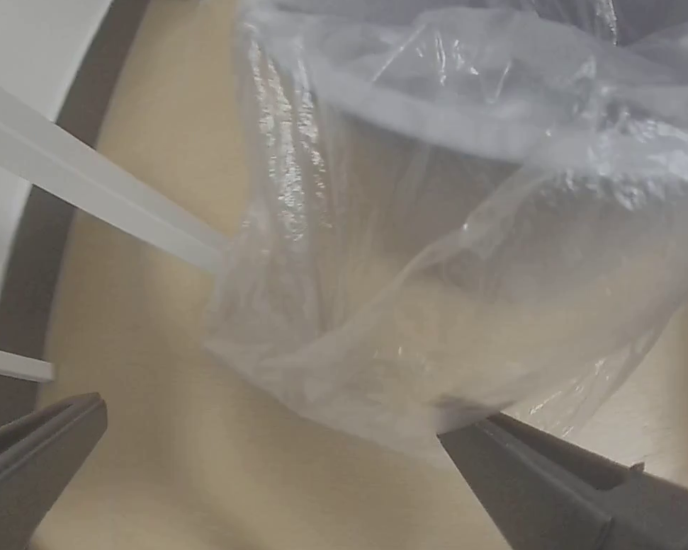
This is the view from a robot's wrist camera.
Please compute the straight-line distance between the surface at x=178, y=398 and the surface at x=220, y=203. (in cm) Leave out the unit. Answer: 22.3
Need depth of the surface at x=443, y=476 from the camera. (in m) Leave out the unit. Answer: 0.261
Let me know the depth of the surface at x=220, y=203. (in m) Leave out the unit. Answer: 0.405
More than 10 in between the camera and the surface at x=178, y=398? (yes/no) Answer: Yes.
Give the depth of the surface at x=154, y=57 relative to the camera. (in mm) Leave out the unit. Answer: 580
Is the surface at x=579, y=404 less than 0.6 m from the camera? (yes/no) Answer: Yes.
